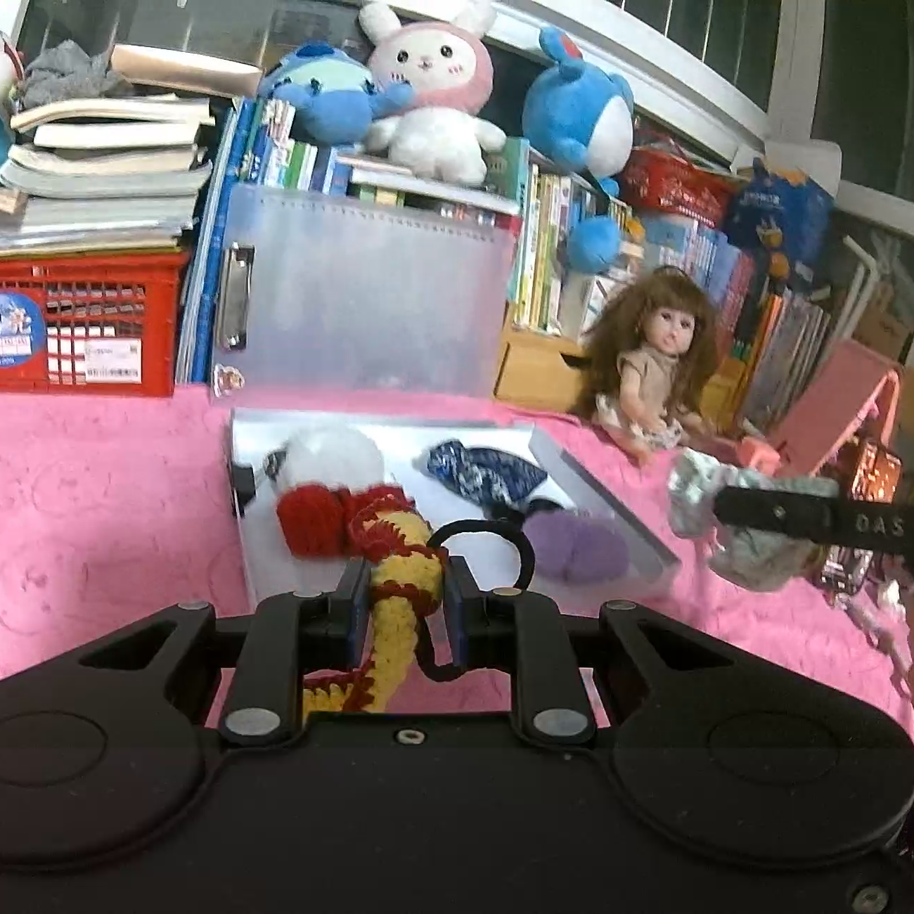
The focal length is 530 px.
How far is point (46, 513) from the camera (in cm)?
29.0
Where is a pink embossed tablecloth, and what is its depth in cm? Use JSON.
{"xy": [26, 507], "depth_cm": 28.9}
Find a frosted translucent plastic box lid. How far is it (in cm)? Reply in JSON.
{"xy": [370, 296], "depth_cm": 52.9}
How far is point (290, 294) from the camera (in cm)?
49.1
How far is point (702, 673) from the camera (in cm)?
6.4
